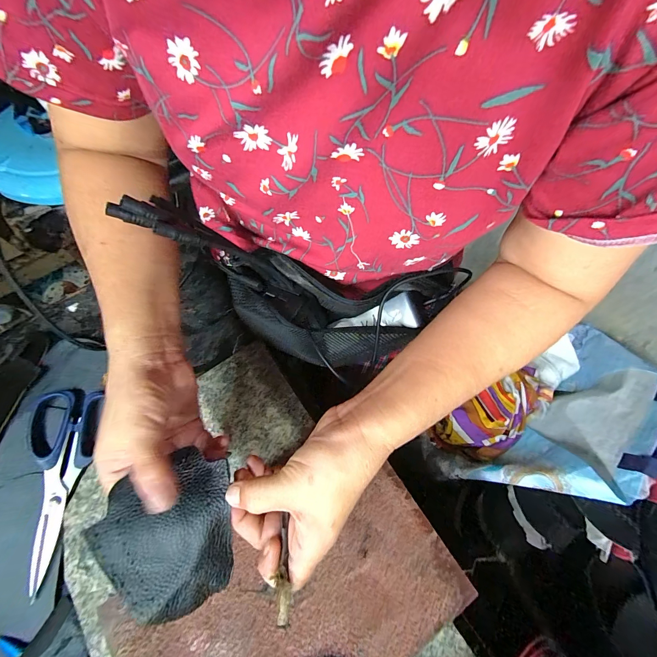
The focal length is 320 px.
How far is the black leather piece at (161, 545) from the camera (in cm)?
21.5
